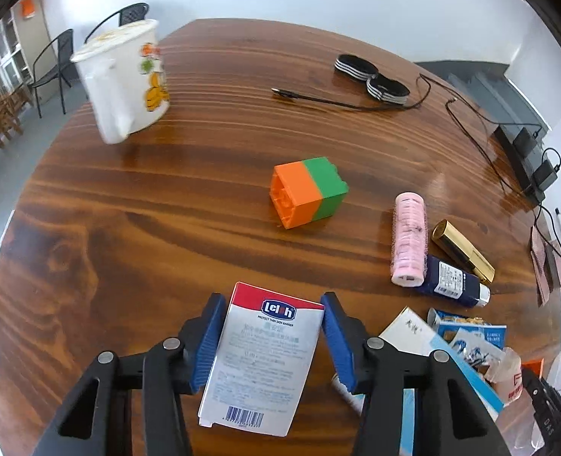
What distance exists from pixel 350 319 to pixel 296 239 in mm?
76

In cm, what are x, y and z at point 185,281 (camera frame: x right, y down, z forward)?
(-6.0, 3.3, 13.5)

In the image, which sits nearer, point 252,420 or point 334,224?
point 252,420

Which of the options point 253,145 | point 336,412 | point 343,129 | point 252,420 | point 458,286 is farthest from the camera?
point 343,129

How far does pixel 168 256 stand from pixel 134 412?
111mm

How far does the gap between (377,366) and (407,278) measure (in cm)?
9.2

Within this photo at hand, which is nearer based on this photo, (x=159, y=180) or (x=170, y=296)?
(x=170, y=296)

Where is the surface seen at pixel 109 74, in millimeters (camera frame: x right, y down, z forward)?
(-132, -124, 116)

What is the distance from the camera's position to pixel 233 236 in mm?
153

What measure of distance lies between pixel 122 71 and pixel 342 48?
42.2 centimetres

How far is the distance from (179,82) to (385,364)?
1.076ft

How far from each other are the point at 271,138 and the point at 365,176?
3.59 inches

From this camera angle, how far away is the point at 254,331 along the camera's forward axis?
98 mm

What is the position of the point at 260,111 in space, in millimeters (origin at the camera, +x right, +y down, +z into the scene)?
(-19, -120, 217)

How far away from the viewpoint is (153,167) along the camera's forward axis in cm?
17.0

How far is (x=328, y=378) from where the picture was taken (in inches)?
4.74

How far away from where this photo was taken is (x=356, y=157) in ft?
0.674

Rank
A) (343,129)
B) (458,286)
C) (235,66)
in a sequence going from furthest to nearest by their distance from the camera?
(235,66) > (343,129) > (458,286)

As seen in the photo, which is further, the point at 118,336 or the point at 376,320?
the point at 376,320

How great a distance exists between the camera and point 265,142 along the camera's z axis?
0.647 ft

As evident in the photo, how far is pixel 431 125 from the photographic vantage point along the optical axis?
0.275m

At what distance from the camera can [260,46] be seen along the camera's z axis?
1.014 feet

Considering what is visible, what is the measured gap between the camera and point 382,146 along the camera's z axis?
22.1 cm
